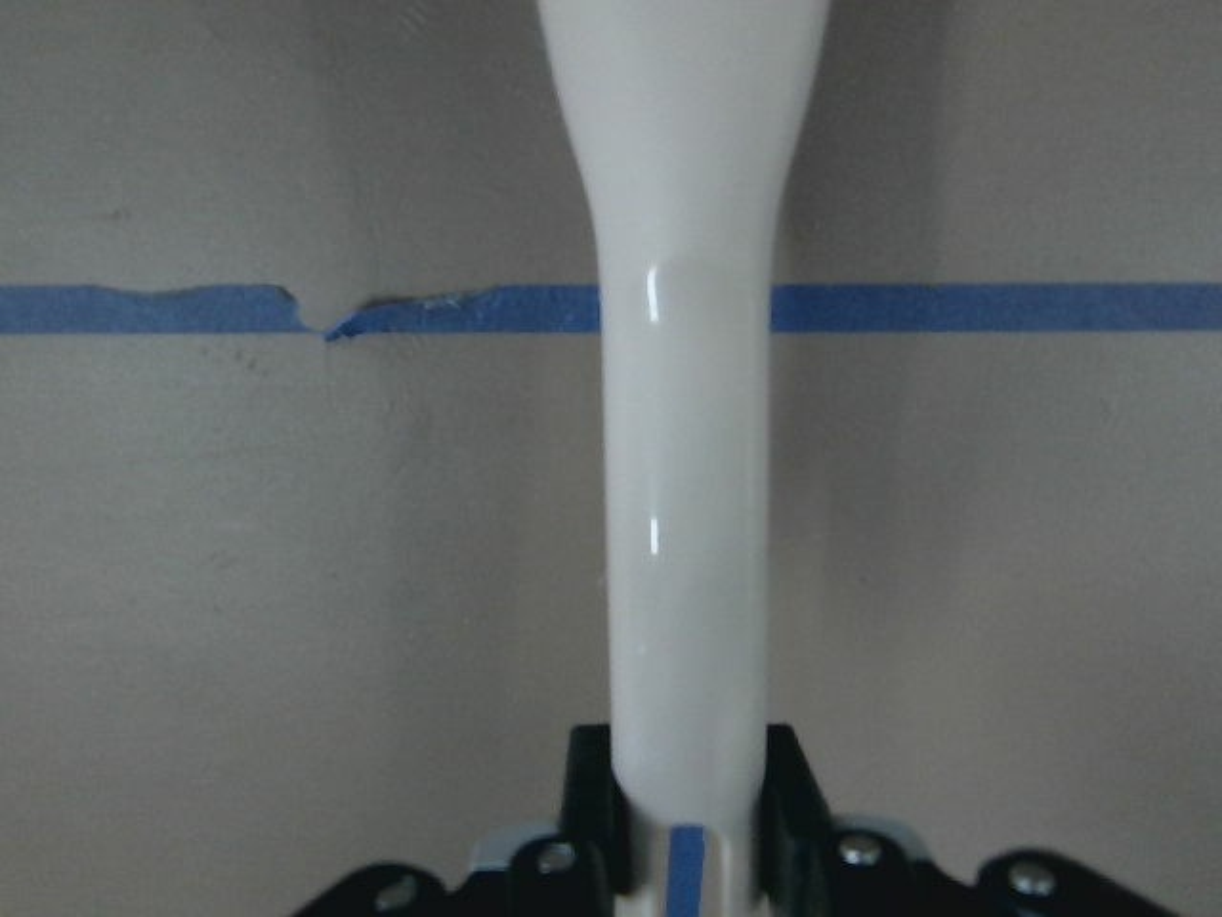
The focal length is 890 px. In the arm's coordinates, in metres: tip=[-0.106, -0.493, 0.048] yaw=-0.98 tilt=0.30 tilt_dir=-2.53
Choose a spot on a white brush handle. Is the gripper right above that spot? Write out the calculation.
White brush handle: pixel (684, 94)
Going straight down, the gripper lands at: (664, 617)
Offset right in the image ≈ -0.001 m
Offset up in the image ≈ 0.115 m
Image right, in the arm's axes = (cos(yaw), sin(yaw)) = (cos(-0.98), sin(-0.98)) = (0.557, -0.830)
Image up, in the arm's axes = (-sin(yaw), cos(yaw)) = (0.830, 0.557)
Move = offset right × image right + offset up × image up = -0.001 × (0.557, -0.830) + 0.115 × (0.830, 0.557) = (0.095, 0.065) m
Target = tip + move = (-0.106, -0.493) + (0.095, 0.065) = (-0.011, -0.428) m
Distance to move = √(0.095² + 0.065²) = 0.115 m
Lined up (within 0.02 m)? 0.115 ≥ 0.02, so no
